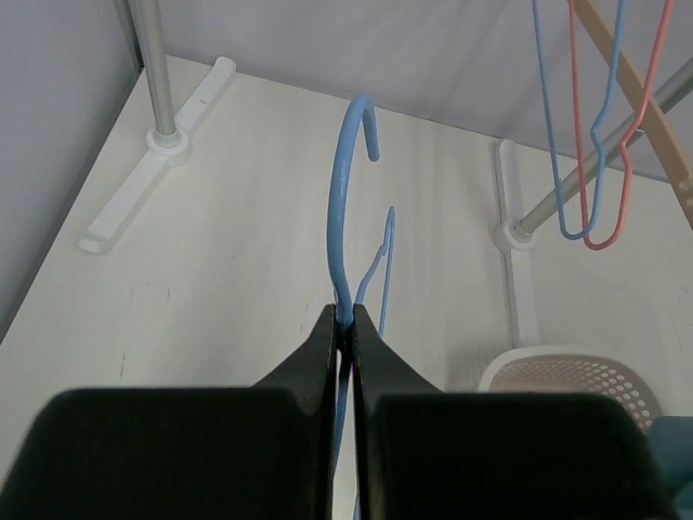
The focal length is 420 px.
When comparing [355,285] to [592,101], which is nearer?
[355,285]

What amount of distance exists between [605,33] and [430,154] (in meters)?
0.34

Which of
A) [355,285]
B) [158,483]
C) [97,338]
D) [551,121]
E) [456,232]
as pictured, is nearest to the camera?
[158,483]

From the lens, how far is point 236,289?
531 mm

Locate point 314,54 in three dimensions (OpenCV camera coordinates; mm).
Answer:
(-56, -326, 657)

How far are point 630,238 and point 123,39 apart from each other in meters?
0.87

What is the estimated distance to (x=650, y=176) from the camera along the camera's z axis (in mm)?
806

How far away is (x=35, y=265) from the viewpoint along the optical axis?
0.50 m

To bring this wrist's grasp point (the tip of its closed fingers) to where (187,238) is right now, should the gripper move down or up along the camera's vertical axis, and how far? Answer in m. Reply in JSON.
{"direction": "up", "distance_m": 0.049}

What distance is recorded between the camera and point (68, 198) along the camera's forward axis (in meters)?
0.55

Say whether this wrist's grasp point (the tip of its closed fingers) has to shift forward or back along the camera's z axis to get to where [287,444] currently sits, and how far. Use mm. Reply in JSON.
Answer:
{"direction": "back", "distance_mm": 109}

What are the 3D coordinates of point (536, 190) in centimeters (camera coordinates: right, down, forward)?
(31.8, -12.5, 71.8)

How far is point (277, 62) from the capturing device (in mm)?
675

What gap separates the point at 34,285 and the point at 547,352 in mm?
597

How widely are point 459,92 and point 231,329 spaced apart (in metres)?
0.52

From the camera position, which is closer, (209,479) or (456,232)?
(209,479)

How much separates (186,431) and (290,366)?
0.06 metres

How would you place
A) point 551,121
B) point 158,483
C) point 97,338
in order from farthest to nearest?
point 551,121 → point 97,338 → point 158,483

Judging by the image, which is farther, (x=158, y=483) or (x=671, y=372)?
(x=671, y=372)

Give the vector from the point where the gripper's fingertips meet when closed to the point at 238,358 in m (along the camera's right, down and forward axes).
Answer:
(-0.129, 0.093, 0.346)

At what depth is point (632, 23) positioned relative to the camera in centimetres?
56.9

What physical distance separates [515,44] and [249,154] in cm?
42.1

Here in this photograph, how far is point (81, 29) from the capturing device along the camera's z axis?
524mm

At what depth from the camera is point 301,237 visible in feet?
1.91

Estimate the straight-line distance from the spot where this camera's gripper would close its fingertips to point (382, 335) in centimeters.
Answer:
40.5

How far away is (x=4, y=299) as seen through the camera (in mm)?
466

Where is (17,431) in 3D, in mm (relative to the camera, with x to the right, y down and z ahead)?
(-332, 168, 419)
